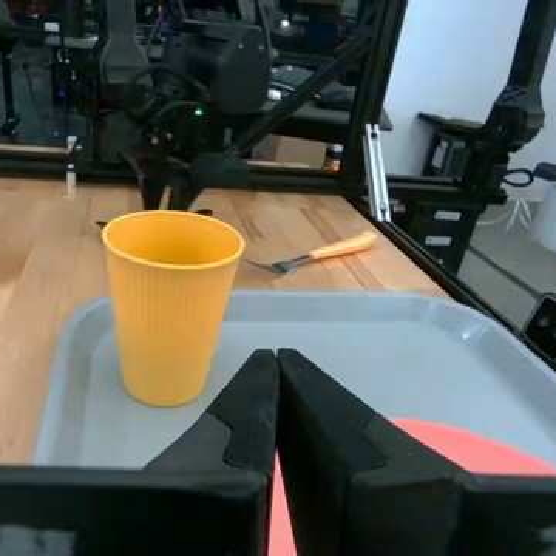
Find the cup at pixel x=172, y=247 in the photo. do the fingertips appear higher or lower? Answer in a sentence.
In the photo, the fingertips appear lower than the cup at pixel x=172, y=247.
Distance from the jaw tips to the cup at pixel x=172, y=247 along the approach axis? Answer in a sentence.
Looking down the gripper's axis, the fingertips are behind the cup by 21.7 centimetres.
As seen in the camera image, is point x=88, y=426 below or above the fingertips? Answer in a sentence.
In the camera image, point x=88, y=426 is below the fingertips.
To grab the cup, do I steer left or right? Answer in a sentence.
With the gripper as reference, the cup sits to the left.
